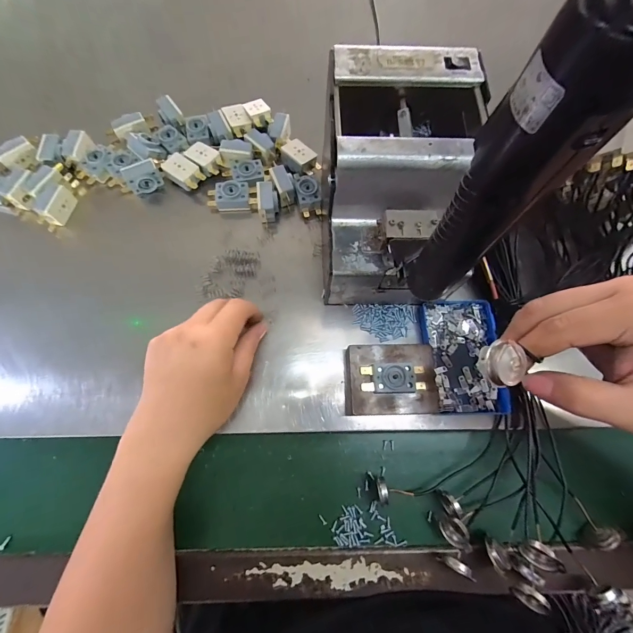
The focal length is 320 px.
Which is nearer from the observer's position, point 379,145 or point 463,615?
point 379,145

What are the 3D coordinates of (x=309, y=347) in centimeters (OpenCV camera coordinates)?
(-0.8, 3.2, 34.3)

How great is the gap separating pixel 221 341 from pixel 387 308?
0.585ft

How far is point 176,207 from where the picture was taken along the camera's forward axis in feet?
1.295

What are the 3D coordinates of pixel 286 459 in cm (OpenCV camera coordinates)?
(-2.9, 14.2, 32.2)

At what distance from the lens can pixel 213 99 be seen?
0.525m

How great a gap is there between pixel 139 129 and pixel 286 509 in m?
0.463

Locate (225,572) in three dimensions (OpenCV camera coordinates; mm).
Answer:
(-81, 229, 290)

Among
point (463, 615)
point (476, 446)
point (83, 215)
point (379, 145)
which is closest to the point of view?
point (379, 145)

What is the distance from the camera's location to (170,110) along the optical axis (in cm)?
39.9

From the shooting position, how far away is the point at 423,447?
0.327m

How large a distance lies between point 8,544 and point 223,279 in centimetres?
31.4

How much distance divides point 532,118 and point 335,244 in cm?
18.0

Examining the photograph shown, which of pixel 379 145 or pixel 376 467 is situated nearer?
pixel 379 145

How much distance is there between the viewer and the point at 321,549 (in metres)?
0.299

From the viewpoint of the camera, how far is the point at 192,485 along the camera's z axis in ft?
1.020

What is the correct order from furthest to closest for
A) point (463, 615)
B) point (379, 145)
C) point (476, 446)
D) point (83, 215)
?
point (83, 215) → point (476, 446) → point (463, 615) → point (379, 145)

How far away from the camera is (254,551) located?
299 millimetres

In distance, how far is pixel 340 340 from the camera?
341mm

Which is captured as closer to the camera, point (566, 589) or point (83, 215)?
point (566, 589)

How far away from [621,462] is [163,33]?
2.601 ft

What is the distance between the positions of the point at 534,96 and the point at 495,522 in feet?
1.133

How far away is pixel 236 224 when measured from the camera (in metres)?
0.382
